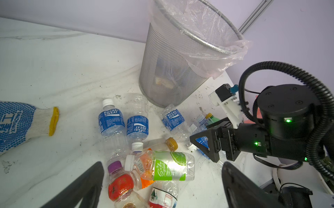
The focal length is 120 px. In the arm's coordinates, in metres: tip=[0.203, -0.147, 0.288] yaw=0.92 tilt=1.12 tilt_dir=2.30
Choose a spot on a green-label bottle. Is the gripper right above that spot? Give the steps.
Green-label bottle: pixel (169, 165)
Going straight down, the gripper lands at: (126, 183)
Error right in the picture ≈ 0.082 m
Error up in the picture ≈ 0.030 m
Picture right, in the arm's axes = (cos(yaw), sin(yaw)) = (cos(0.92), sin(0.92)) = (0.606, 0.796)
Picture up, in the arm's axes = (-sin(yaw), cos(yaw)) = (-0.796, 0.606)
Move = error right × picture right + error up × picture up = 0.082 × (0.606, 0.796) + 0.030 × (-0.796, 0.606) = (0.026, 0.083) m
Goal = tip + move = (0.203, -0.147) + (0.026, 0.083) = (0.229, -0.064) m
Length of the move = √(0.026² + 0.083²) = 0.087 m
Lined up (within 0.02 m)? 0.087 ≥ 0.02, so no
